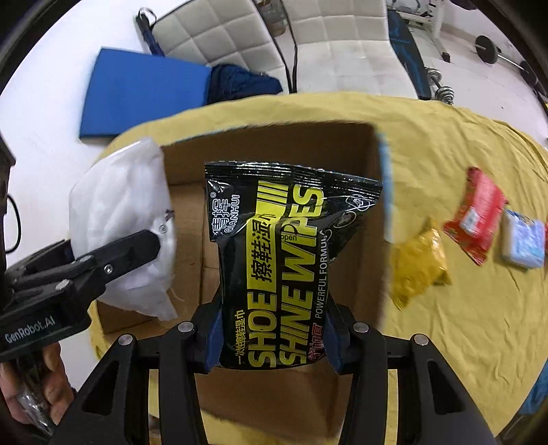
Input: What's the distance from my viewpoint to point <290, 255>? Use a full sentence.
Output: The estimated depth of point <290, 255> from the camera is 8.1cm.
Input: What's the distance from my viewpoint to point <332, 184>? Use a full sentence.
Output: The estimated depth of point <332, 184> from the camera is 8.2cm.
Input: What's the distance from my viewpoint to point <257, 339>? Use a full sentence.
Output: The estimated depth of point <257, 339> from the camera is 8.7cm.
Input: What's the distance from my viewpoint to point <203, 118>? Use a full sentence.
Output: The estimated depth of point <203, 118> from the camera is 27.4cm.
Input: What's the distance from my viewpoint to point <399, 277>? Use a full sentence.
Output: The estimated depth of point <399, 277> from the camera is 19.9cm.
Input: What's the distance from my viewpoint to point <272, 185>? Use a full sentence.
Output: The estimated depth of point <272, 185> from the camera is 8.1cm.
